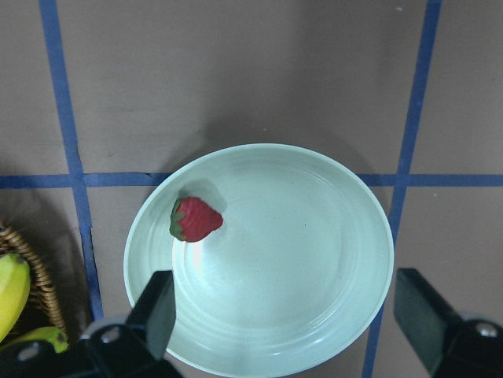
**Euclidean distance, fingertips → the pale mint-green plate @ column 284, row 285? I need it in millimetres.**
143 millimetres.

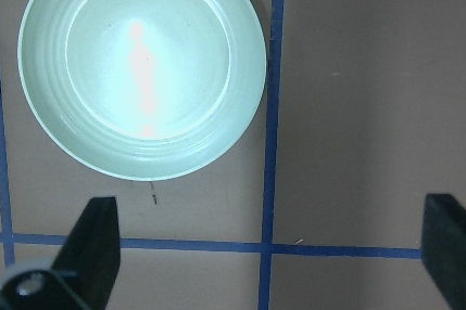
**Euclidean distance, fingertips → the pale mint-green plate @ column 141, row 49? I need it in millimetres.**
283 millimetres.

